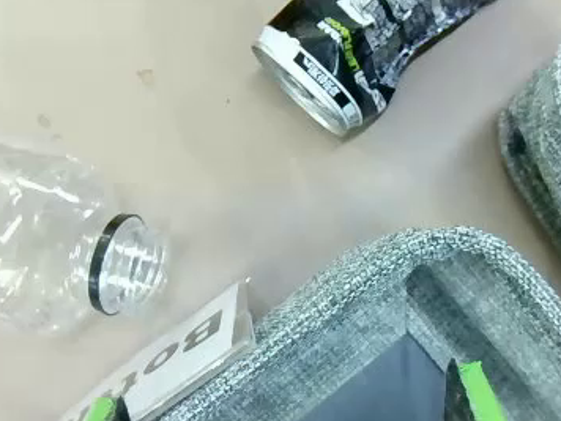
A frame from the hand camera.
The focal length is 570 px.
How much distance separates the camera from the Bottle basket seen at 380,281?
Around 176 mm

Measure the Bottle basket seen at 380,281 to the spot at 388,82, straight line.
Around 93 mm

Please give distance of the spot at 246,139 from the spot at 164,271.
Around 71 mm

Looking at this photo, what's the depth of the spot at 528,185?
Around 231 mm

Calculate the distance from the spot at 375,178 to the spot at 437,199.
Around 29 mm

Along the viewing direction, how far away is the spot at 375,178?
Around 251 mm

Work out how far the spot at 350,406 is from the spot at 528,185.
Around 122 mm

